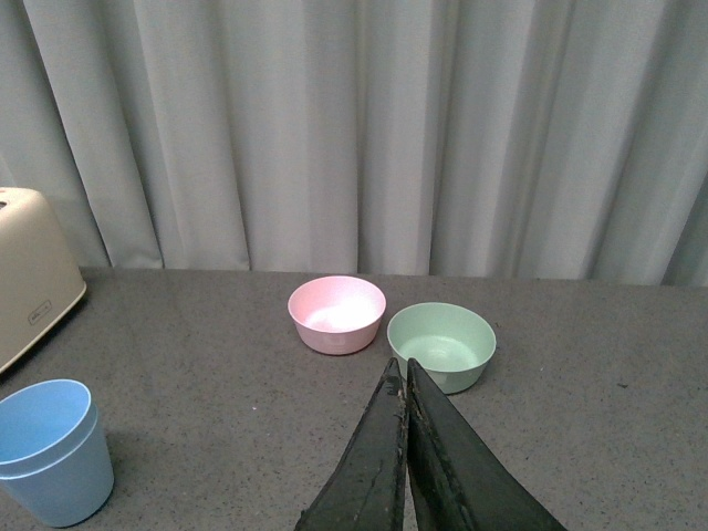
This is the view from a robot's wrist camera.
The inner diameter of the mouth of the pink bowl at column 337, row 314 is 11.4 centimetres.
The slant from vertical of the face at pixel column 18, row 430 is 30°.
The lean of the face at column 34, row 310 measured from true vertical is 2°.
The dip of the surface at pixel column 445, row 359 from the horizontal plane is 4°.
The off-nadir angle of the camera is 60°.
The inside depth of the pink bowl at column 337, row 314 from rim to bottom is 4.5 centimetres.
